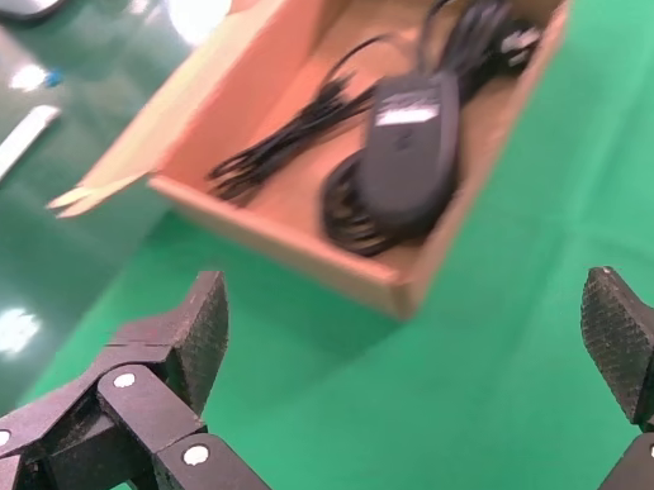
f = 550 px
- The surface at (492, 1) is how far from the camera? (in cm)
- 38.8 cm.
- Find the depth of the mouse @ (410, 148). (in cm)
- 32.8 cm.
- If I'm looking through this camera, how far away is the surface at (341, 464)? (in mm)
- 291 mm.
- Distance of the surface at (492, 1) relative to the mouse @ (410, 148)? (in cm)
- 14.8 cm.
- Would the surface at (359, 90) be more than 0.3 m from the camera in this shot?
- Yes.
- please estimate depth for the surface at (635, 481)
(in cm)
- 7.6 cm.
